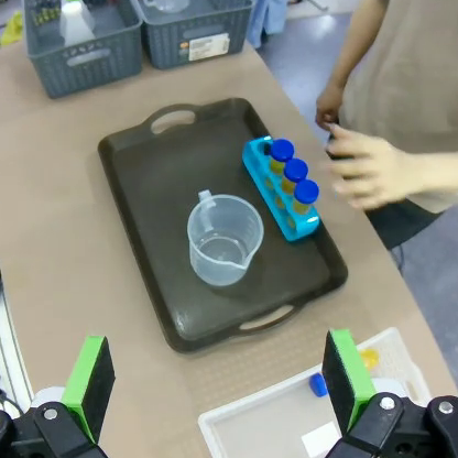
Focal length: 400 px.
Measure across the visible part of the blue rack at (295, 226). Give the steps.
True span ~ 17.5 cm
Edge pixels: (253, 140), (307, 235)
Span in the image = sqrt((307 - 253)**2 + (235 - 140)**2) = 109 px
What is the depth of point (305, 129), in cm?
72.3
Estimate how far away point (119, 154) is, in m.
0.677
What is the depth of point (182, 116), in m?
0.720
